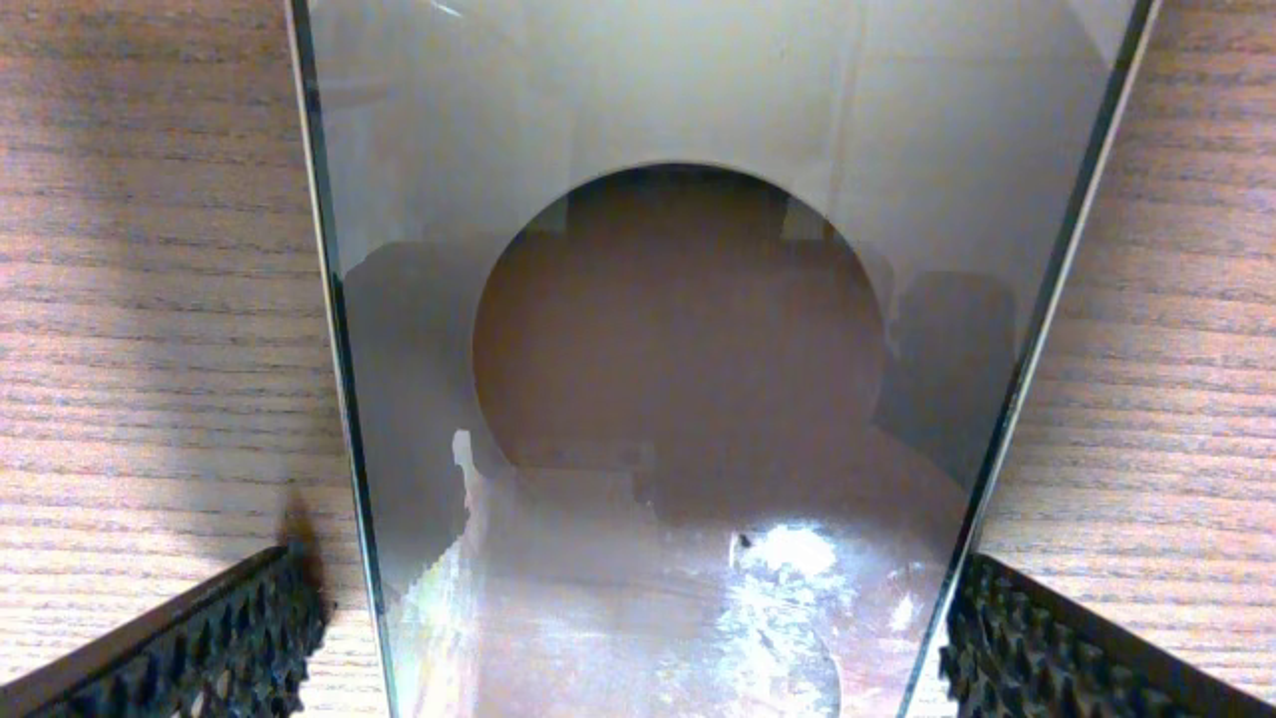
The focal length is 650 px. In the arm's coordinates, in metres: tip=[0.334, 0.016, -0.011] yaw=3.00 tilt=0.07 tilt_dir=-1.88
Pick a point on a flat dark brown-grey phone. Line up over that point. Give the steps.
Flat dark brown-grey phone: at (678, 439)
Spot straight below the gripper: (636, 588)
Error right in the picture ≈ 0.004 m
Error up in the picture ≈ 0.028 m
Picture right, in the arm's axes = (cos(yaw), sin(yaw)) = (cos(3.00), sin(3.00)) = (-0.990, 0.141)
Picture up, in the arm's axes = (-sin(yaw), cos(yaw)) = (-0.141, -0.990)
Move = error right × picture right + error up × picture up = 0.004 × (-0.990, 0.141) + 0.028 × (-0.141, -0.990) = (-0.008, -0.027) m
New position = tip + move = (0.334, 0.016) + (-0.008, -0.027) = (0.326, -0.011) m
Length of the move = √((-0.008)² + (-0.027)²) = 0.028 m
Already lined up (within 0.02 m)? 0.028 ≥ 0.02, so no
